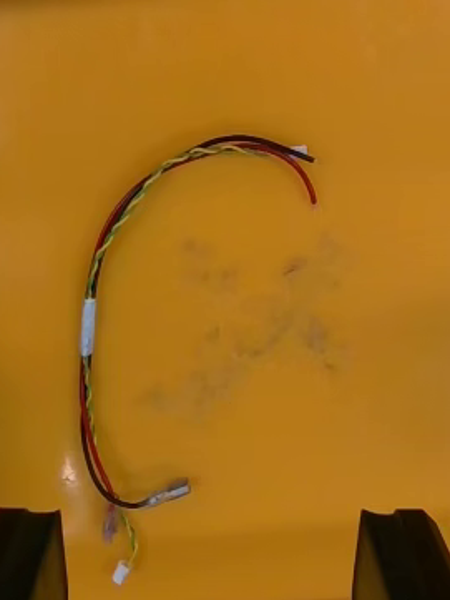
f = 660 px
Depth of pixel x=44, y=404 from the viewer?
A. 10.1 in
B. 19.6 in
A
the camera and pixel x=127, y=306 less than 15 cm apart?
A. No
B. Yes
A
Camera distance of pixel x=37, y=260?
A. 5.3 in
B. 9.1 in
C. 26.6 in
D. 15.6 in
B
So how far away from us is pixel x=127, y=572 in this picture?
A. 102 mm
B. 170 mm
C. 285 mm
C
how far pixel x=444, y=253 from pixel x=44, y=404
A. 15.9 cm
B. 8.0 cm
A
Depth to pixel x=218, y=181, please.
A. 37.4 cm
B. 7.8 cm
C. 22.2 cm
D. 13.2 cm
C
